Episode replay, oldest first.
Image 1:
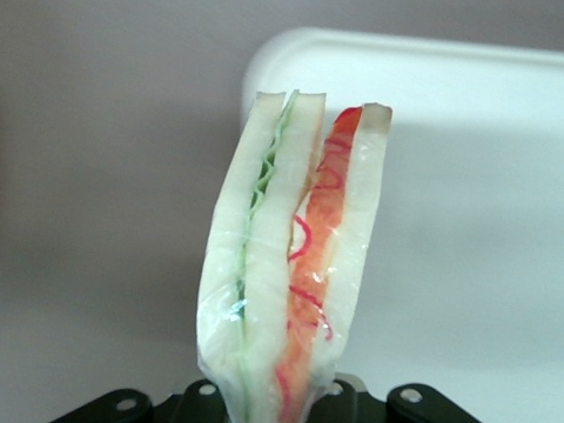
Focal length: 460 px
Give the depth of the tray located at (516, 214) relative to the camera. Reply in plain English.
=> Maybe 9.8 inches.
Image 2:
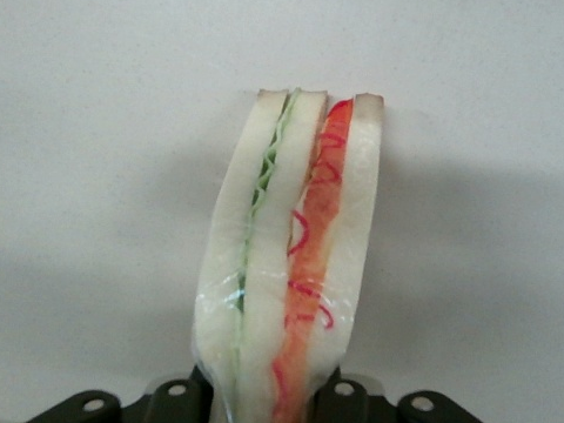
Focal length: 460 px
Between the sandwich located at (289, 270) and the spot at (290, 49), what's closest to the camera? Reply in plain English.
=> Closer: the sandwich located at (289, 270)
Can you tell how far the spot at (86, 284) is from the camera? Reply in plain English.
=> About 8.2 inches from the camera.
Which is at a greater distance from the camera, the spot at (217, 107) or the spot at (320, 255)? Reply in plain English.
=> The spot at (217, 107) is the farther one.
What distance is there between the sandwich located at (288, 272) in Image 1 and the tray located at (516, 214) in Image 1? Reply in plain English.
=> About 7.3 inches.
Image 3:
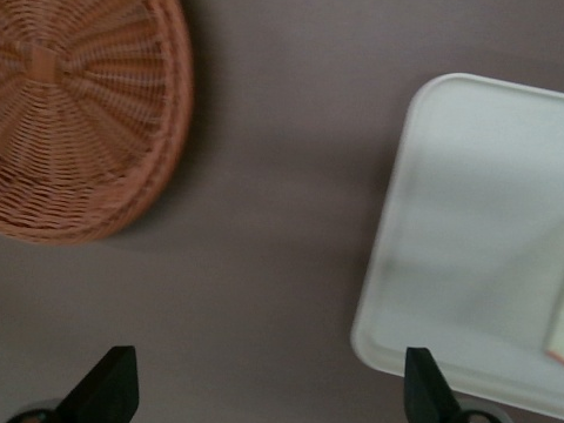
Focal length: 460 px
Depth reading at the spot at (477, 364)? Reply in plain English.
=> About 15.6 inches from the camera.
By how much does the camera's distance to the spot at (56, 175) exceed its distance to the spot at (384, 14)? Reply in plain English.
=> The gap is 3.7 inches.
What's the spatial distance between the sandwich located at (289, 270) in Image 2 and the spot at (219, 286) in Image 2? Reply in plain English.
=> Somewhere around 0.8 inches.
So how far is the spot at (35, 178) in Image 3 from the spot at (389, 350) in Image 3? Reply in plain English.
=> 14.2 inches or so.
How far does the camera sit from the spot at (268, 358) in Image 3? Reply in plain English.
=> It's 17.6 inches away.
